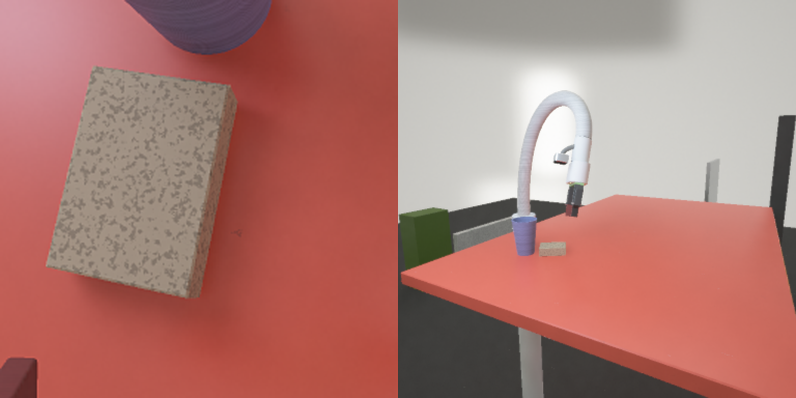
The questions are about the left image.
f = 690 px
[request] The box at (x=143, y=181) closer than 9.3 cm to the lens?
[reply] No.
[request] I'd like the distance from the camera to point (x=356, y=367). (Unit: cm) No need to be exact.
[reply] About 23 cm.
[request] At what distance from the camera does point (x=10, y=132) appear (cm)? No need to be exact.
[reply] It's 26 cm away.
[request] Let me know the depth of point (x=287, y=45). (Unit: cm) No need to be exact.
[reply] 24 cm.
[request] From where this photo was taken, how far away is point (x=258, y=43) (cm)? No need to be exact.
[reply] The camera is 25 cm from point (x=258, y=43).
